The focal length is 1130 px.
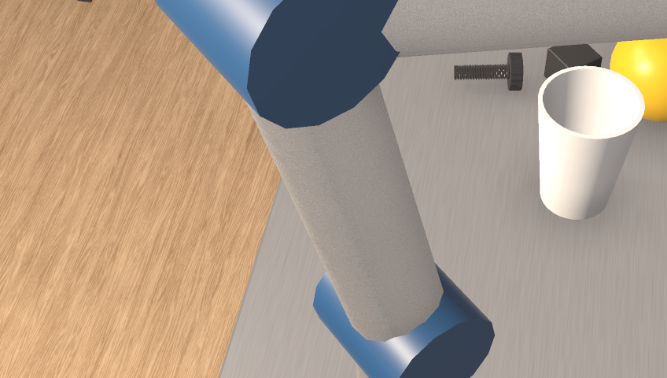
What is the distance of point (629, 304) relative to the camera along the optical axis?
0.73 meters

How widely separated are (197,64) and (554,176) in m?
1.64

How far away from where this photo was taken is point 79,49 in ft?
7.74

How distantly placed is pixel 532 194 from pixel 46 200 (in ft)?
4.76

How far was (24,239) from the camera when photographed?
6.626 feet

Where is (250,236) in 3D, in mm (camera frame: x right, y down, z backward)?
(-147, 84, -2006)

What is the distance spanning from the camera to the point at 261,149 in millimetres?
2148

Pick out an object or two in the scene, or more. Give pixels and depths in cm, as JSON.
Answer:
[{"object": "bolt", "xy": [495, 72], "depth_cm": 85.4}, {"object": "cup", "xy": [582, 158], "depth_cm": 72.1}]

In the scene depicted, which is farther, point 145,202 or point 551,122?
point 145,202

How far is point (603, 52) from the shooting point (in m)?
0.89

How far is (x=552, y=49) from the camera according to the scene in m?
0.85

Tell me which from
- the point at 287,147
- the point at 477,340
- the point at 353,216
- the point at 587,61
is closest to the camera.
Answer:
the point at 287,147

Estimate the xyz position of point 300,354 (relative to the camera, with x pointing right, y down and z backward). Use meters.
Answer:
(-0.021, 0.104, -0.712)

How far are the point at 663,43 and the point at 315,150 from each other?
0.46 m

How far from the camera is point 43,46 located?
93.27 inches

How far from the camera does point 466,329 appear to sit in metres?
0.52

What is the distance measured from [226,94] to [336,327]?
1.74 meters

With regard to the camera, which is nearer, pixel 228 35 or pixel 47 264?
pixel 228 35
